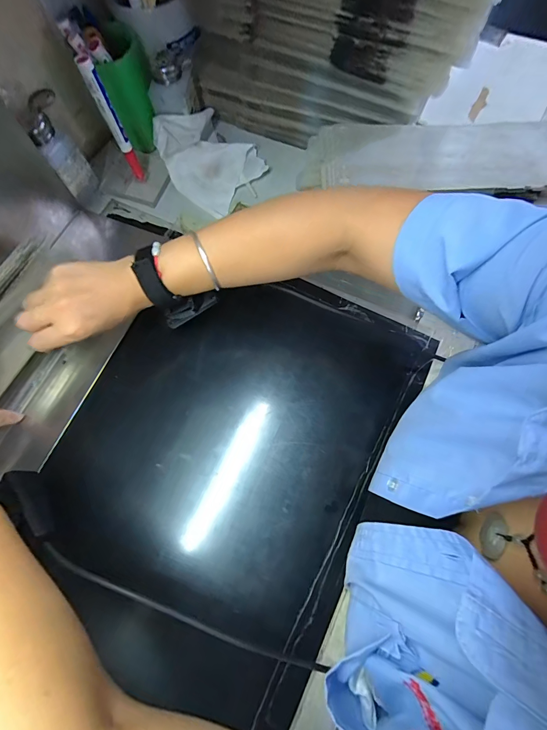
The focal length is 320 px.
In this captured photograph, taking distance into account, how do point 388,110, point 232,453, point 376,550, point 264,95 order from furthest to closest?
point 264,95 > point 388,110 > point 232,453 > point 376,550

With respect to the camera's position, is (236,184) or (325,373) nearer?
(325,373)

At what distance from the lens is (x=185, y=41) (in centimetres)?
43.2

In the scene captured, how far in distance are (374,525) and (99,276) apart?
338mm

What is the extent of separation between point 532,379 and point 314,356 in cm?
22.5

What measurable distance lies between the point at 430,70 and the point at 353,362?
0.331 metres

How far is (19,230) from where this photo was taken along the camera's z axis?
15.90 inches

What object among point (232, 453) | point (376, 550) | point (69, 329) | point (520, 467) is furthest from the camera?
point (232, 453)

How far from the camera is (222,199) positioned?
0.470 metres

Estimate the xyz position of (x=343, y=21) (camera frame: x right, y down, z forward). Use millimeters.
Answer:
(76, -375, 347)

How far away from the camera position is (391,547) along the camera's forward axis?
0.241 meters

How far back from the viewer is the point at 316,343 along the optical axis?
0.394 metres

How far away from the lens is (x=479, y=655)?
0.444 ft

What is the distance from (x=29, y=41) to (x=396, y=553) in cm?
66.9

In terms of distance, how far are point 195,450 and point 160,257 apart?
8.17 inches

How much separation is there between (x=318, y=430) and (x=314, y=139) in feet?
1.257

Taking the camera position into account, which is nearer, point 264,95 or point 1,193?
point 1,193

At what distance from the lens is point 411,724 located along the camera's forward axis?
0.196m

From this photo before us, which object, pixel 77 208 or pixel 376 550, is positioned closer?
pixel 376 550

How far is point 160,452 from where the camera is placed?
0.358 meters

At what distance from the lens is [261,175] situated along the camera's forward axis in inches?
18.76

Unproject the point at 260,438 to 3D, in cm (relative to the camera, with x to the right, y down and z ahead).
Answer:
(-1.4, 8.2, 35.7)

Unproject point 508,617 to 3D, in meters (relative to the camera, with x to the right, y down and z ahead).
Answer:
(0.108, 0.116, 0.146)
